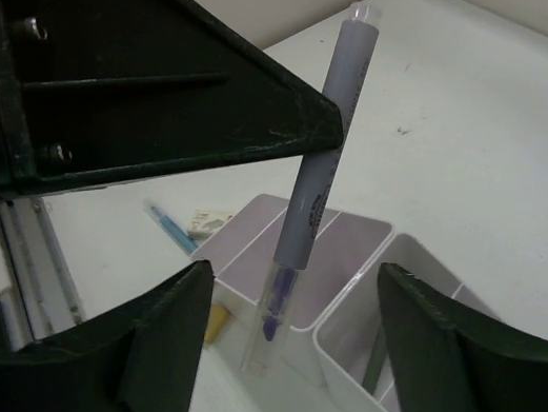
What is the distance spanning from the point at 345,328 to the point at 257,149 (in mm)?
189

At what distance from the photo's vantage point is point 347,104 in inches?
4.87

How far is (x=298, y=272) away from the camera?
12.9 centimetres

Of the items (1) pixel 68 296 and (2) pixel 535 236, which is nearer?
(2) pixel 535 236

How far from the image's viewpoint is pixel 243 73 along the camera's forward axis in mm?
114

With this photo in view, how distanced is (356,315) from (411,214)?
188 millimetres

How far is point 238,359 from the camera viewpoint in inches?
14.34

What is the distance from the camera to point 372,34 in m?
0.123

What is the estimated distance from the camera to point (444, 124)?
50.2cm

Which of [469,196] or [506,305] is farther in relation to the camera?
[469,196]

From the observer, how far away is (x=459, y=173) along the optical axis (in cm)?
45.1

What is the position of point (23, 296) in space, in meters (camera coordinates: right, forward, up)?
(-0.269, 0.453, -0.098)

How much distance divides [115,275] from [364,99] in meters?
0.378

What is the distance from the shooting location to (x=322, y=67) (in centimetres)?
61.6

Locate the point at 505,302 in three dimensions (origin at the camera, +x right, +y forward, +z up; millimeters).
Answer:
(205, 354, -86)

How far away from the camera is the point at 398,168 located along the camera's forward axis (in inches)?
18.51

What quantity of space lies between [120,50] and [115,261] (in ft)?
1.260

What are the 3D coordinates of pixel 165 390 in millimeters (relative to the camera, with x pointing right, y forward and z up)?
(-26, 101, -45)

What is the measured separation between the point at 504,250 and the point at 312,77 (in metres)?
0.358

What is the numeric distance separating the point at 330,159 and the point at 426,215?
0.333m

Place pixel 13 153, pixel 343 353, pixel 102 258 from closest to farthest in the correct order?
pixel 13 153
pixel 343 353
pixel 102 258

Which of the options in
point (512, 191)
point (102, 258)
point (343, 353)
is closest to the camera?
point (343, 353)

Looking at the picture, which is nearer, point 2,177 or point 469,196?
point 2,177
